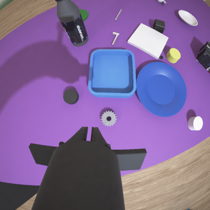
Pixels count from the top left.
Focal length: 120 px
Query: Guess how far the surface at x=208, y=164 is from the lens.
A: 9.9 inches
B: 19.9 inches
C: 40.0 inches
D: 4.9 inches
Result: C
Query: Guess how far the cylinder @ x=195, y=123 is from the lens.
A: 9.5 inches
B: 33.4 inches
C: 17.8 inches
D: 62.5 inches
Result: A
Query: Guess how far the plate @ x=161, y=89 is from the lens.
A: 49.1 inches
B: 11.2 inches
C: 5.3 inches
D: 23.4 inches
Result: B
Query: Guess how far the gear @ x=106, y=116 is from the lens.
A: 18.5 inches
B: 10.8 inches
Result: B
Query: Guess how far the hex key @ x=115, y=38 is from the lens.
A: 12.3 inches
B: 5.6 inches
C: 8.3 inches
Result: A
Query: Guess how far the cap @ x=71, y=96 is from the lens.
A: 3.3 inches
B: 20.8 inches
C: 11.2 inches
D: 6.1 inches
Result: C
